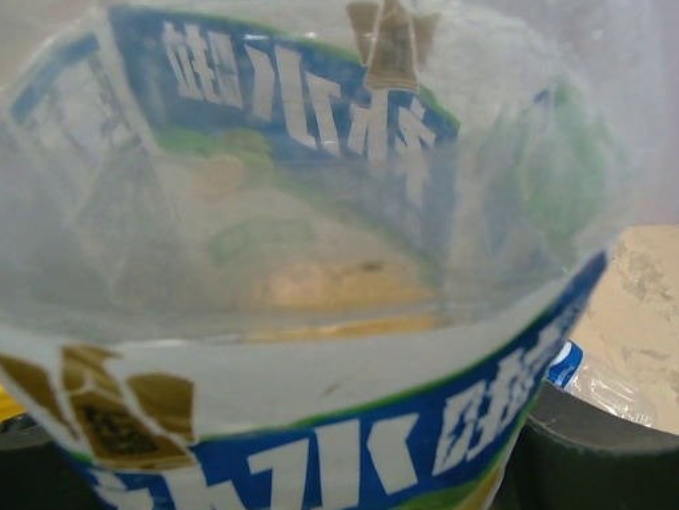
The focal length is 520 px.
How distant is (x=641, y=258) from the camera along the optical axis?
822mm

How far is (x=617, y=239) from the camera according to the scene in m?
0.841

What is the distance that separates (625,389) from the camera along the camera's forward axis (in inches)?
24.19

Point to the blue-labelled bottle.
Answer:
[330, 179]

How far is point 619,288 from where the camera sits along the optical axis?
2.485ft

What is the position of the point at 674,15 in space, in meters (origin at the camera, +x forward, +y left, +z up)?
(0.627, -0.429, 0.307)

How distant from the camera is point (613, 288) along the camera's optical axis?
2.476 feet

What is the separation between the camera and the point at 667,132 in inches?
30.00

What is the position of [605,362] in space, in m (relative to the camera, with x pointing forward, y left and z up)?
(0.642, -0.336, -0.136)

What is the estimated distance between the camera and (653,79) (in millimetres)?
687

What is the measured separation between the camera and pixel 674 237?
0.884 metres
